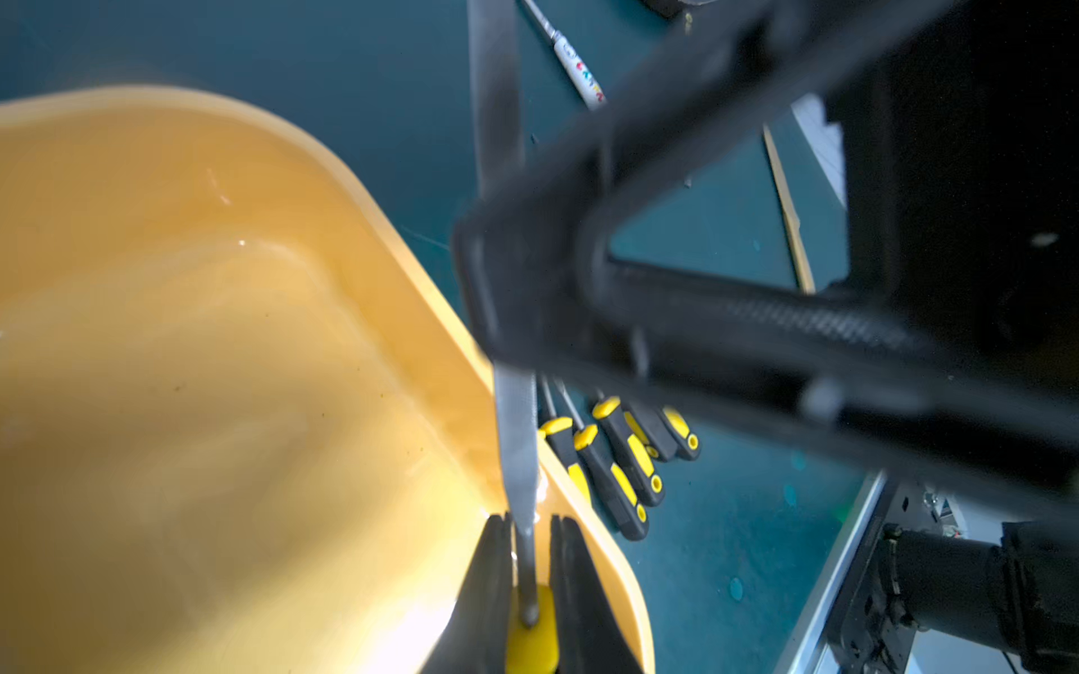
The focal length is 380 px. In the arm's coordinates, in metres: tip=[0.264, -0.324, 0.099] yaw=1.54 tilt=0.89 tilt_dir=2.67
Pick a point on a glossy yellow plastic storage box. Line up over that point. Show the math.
Glossy yellow plastic storage box: pixel (253, 485)
Where the gripper would land: (447, 507)
Offset right in the image ≈ -0.073 m
Offset up in the image ≈ 0.011 m
Image right, in the arm's axes = (cos(yaw), sin(yaw)) = (cos(1.54), sin(1.54)) = (0.031, 1.000)
Image up, in the arm's axes = (-sin(yaw), cos(yaw)) = (-1.000, 0.031)
Move = offset right × image right + offset up × image up = -0.073 × (0.031, 1.000) + 0.011 × (-1.000, 0.031) = (-0.013, -0.073) m
Goal = tip + move = (0.264, -0.324) + (-0.013, -0.073) = (0.251, -0.397) m
Length of the move = √((-0.013)² + (-0.073)²) = 0.074 m
Lined up already (within 0.02 m)? 0.074 ≥ 0.02, so no
